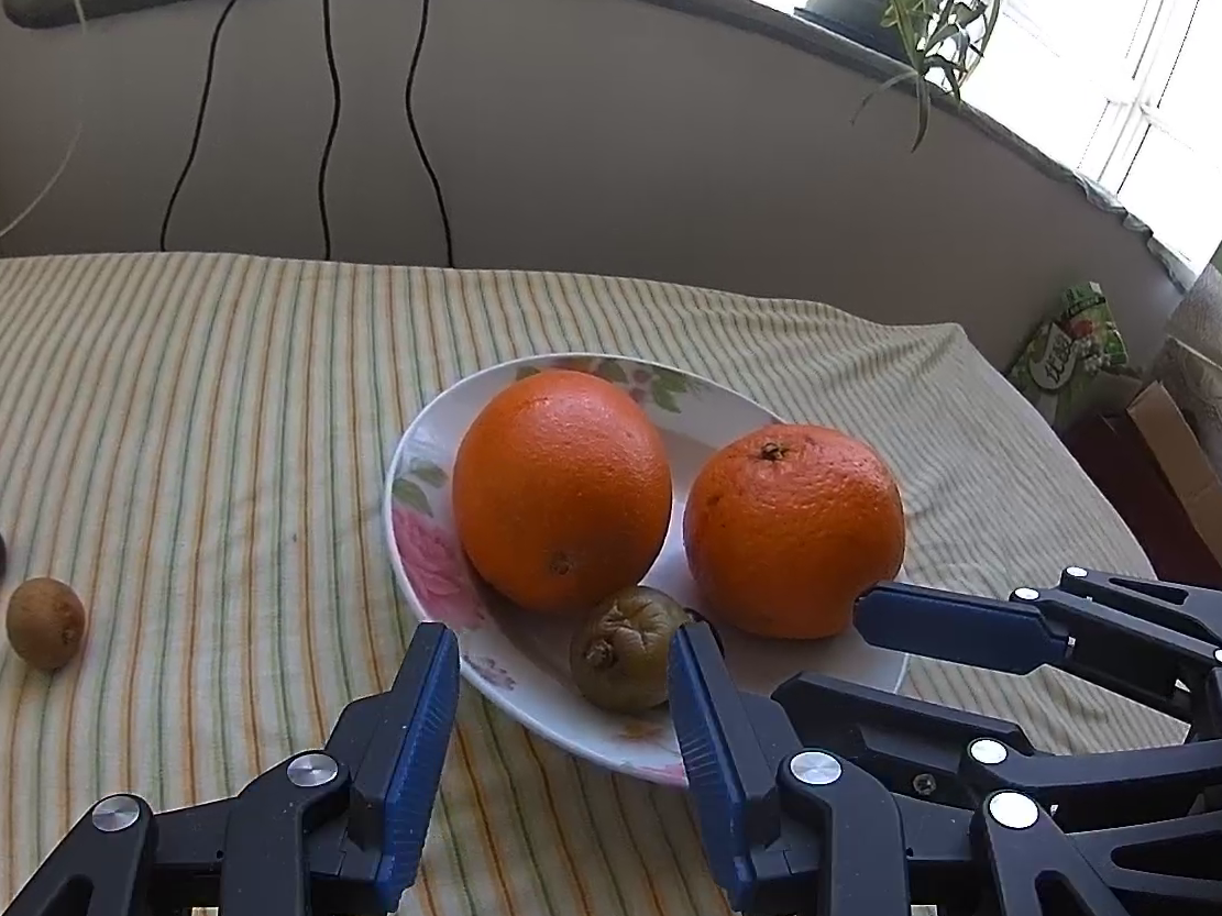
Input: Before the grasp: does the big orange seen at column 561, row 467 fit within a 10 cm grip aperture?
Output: yes
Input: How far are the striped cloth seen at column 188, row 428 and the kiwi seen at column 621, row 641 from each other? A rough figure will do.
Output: around 18 cm
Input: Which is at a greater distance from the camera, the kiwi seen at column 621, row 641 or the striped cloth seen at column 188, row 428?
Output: the striped cloth
